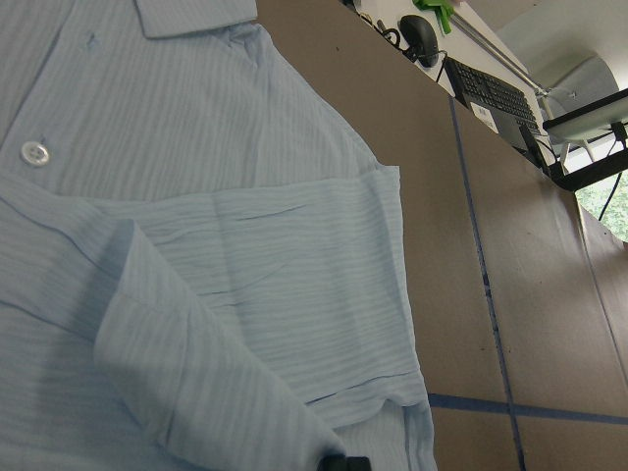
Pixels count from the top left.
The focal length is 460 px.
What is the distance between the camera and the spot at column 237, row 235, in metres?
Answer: 0.277 m from the camera.
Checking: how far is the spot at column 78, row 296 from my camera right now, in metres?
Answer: Maybe 0.201 m.
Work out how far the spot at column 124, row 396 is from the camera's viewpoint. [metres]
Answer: It's 0.189 m away.
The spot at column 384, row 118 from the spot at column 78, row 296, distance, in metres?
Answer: They're about 0.344 m apart.
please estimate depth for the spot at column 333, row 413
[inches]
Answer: 10.9 in from the camera.
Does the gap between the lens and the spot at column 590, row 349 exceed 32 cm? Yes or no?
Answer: yes
